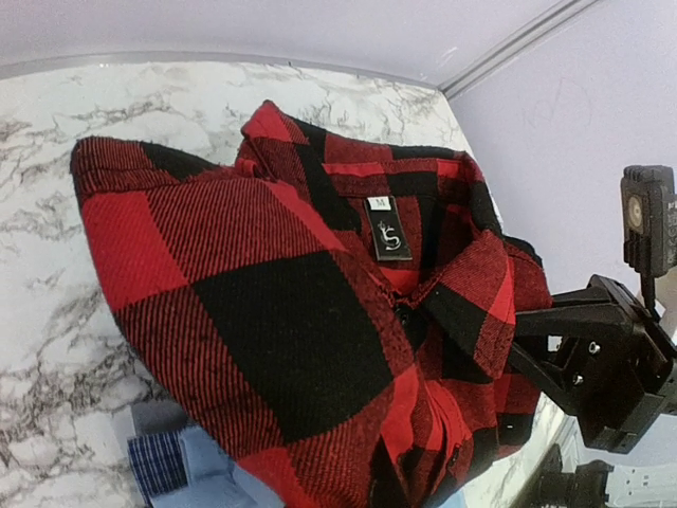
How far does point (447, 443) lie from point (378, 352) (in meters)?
0.101

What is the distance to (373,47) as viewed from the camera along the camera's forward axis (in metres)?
0.476

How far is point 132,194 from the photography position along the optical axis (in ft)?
0.215

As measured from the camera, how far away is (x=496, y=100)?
2.038 ft

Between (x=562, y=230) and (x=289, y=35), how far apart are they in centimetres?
56.5

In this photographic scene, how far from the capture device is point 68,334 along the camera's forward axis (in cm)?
20.6

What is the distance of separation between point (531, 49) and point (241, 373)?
0.734m

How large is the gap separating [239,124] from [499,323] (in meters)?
0.316

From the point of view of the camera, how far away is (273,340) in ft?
0.220

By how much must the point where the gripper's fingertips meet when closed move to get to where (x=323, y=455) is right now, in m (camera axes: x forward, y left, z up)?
(-0.033, 0.005, 0.017)

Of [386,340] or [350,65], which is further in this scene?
[350,65]

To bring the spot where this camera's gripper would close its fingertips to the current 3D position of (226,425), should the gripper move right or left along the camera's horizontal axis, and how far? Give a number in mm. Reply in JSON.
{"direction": "left", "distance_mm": 22}

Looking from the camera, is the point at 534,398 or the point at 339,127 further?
the point at 339,127

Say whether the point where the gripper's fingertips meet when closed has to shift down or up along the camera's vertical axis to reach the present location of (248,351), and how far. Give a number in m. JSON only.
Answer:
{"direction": "up", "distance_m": 0.036}

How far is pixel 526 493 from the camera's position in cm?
45.2

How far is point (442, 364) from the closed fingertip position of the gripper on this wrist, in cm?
8.1

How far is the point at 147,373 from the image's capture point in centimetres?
23.6

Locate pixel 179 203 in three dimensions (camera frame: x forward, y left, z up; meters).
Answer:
(0.071, 0.036, 0.012)

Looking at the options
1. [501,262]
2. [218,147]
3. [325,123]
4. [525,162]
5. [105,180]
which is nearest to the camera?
[105,180]

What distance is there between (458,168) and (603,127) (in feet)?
1.654

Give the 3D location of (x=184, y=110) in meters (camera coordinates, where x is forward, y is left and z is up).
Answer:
(0.314, 0.162, 0.152)

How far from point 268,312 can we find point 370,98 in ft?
1.622

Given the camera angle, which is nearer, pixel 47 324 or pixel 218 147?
pixel 47 324

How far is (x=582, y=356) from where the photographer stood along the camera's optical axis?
157mm

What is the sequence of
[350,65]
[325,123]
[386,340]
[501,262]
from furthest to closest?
[350,65]
[325,123]
[501,262]
[386,340]

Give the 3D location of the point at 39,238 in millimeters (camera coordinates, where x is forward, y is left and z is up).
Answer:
(209, 239, 18)

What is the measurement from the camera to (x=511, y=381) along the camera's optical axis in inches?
7.25
